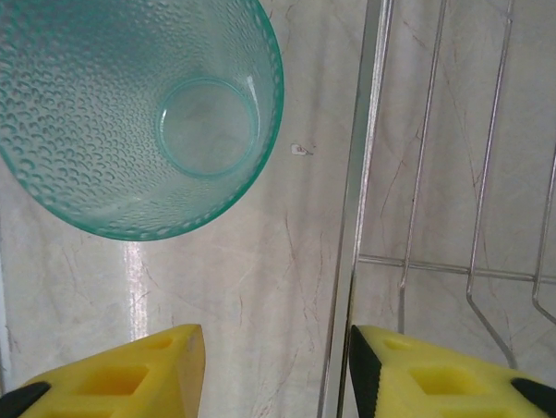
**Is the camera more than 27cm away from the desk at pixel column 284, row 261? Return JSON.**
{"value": false}

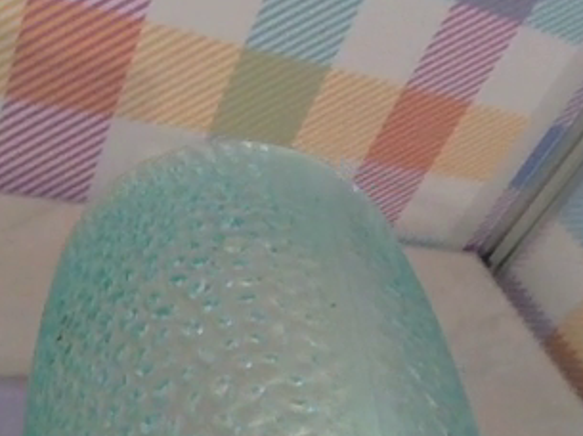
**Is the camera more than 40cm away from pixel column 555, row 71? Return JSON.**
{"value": true}

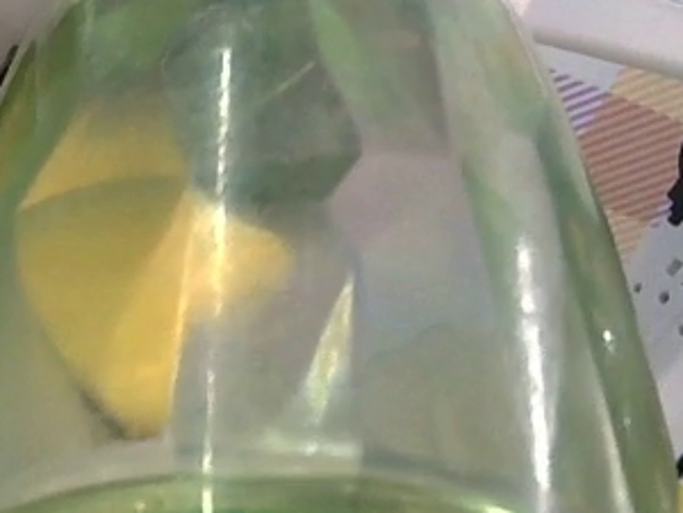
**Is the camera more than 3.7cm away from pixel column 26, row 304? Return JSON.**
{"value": true}

